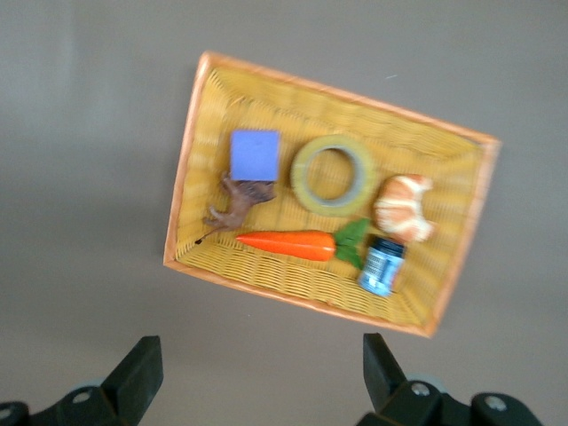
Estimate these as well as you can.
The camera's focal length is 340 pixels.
### What's the along-axis gap between the gripper tips and the tape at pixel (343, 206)?
A) 150 millimetres
B) 337 millimetres
C) 225 millimetres
B)

### Teleop check: in the wrist view, should I jog up or down to line up with the tape, and how far?
A) 33 millimetres up
B) 33 millimetres down
A)

### How much more must the gripper move forward for its fingers to be level with the brown wicker basket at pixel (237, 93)?
A) 124 millimetres
B) 332 millimetres
C) 76 millimetres
D) 203 millimetres
B)

### how much do we translate the arm in the plane normal to the approach direction to target the brown wicker basket
A) 53 millimetres right, then 189 millimetres up
B) 53 millimetres left, then 189 millimetres down
C) 53 millimetres left, then 189 millimetres up
D) 53 millimetres right, then 189 millimetres down
C)

### To get my fingers lined up with the tape, which way and how far do I move sideways?
A) 97 millimetres left
B) 97 millimetres right
B)

